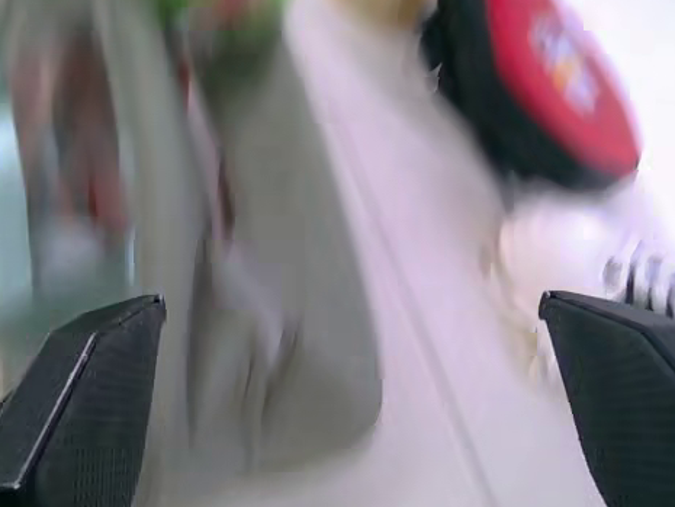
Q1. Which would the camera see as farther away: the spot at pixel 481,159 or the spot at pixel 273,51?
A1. spot at pixel 481,159

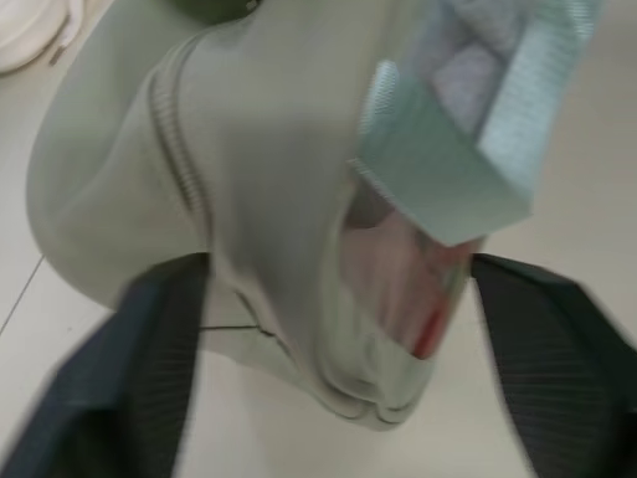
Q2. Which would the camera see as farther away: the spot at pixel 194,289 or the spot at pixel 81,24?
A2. spot at pixel 81,24

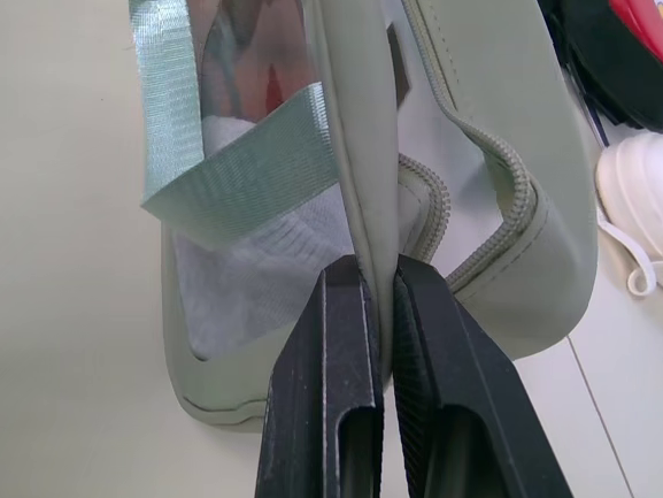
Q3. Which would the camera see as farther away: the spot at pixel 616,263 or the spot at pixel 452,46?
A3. spot at pixel 616,263

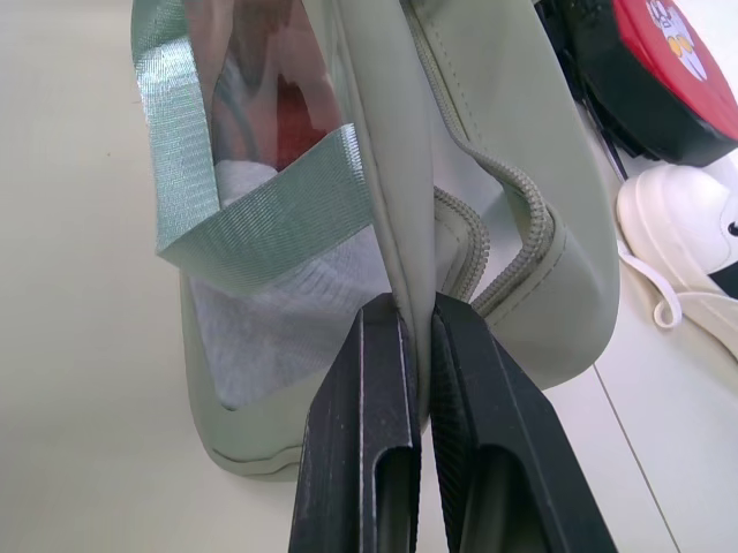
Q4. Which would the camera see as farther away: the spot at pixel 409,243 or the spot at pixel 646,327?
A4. spot at pixel 646,327

